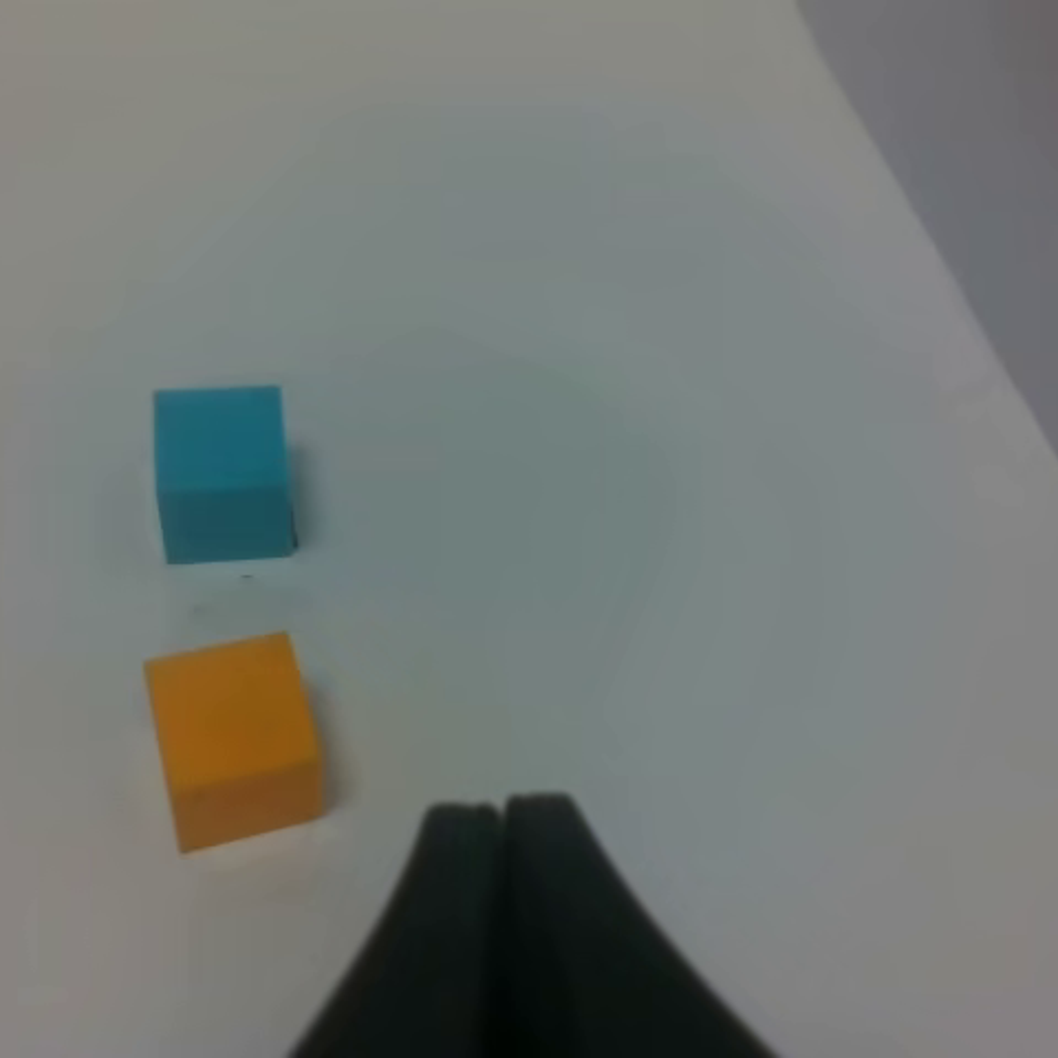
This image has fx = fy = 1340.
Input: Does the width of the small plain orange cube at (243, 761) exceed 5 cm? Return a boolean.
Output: false
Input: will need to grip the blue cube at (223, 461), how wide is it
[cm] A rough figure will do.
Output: 4 cm
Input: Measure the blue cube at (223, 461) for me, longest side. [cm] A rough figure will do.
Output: 6 cm
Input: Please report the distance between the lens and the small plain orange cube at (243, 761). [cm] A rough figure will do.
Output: 35 cm
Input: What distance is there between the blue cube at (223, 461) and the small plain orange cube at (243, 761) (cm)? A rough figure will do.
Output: 10 cm
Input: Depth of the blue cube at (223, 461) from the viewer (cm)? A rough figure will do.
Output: 41 cm
